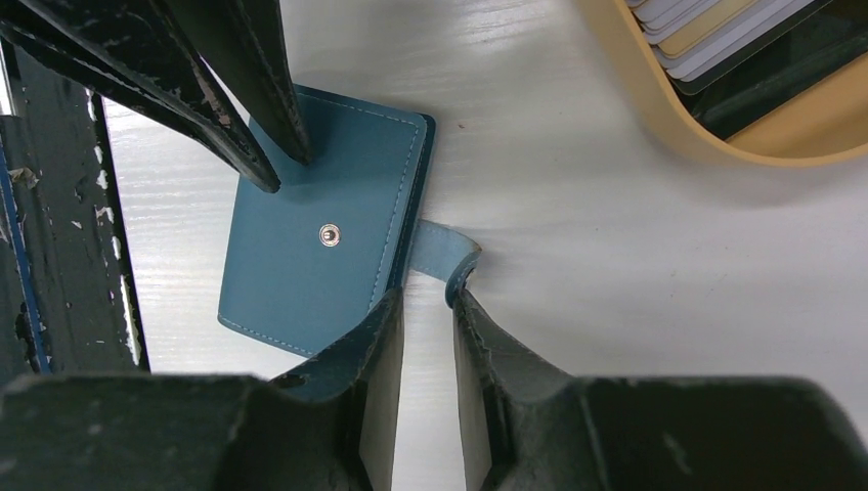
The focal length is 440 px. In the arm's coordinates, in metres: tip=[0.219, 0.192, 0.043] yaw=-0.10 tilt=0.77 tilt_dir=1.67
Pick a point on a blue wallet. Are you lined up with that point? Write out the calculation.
Blue wallet: at (320, 237)
Spot straight below the gripper: (445, 275)
Gap right in the picture ≈ -0.046 m
Gap up in the picture ≈ 0.017 m
Picture right, in the arm's axes = (cos(yaw), sin(yaw)) = (cos(-0.10), sin(-0.10)) = (0.995, -0.100)
Picture up, in the arm's axes = (-sin(yaw), cos(yaw)) = (0.100, 0.995)
Move = gap right · picture right + gap up · picture up = -0.046 · (0.995, -0.100) + 0.017 · (0.100, 0.995) = (-0.044, 0.022) m
Target = tip + move = (0.219, 0.192) + (-0.044, 0.022) = (0.175, 0.214) m
Length of the move = √((-0.044)² + 0.022²) = 0.049 m
Lined up (within 0.02 m)? 0.049 ≥ 0.02, so no
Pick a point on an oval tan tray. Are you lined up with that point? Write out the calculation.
Oval tan tray: at (812, 133)
Spot straight below the gripper: (445, 275)
Gap right in the picture ≈ 0.124 m
Gap up in the picture ≈ 0.054 m
Picture right, in the arm's axes = (cos(yaw), sin(yaw)) = (cos(-0.10), sin(-0.10)) = (0.995, -0.100)
Picture up, in the arm's axes = (-sin(yaw), cos(yaw)) = (0.100, 0.995)
Move = gap right · picture right + gap up · picture up = 0.124 · (0.995, -0.100) + 0.054 · (0.100, 0.995) = (0.129, 0.041) m
Target = tip + move = (0.219, 0.192) + (0.129, 0.041) = (0.348, 0.233) m
Length of the move = √(0.129² + 0.041²) = 0.135 m
Lined up (within 0.02 m)? 0.135 ≥ 0.02, so no
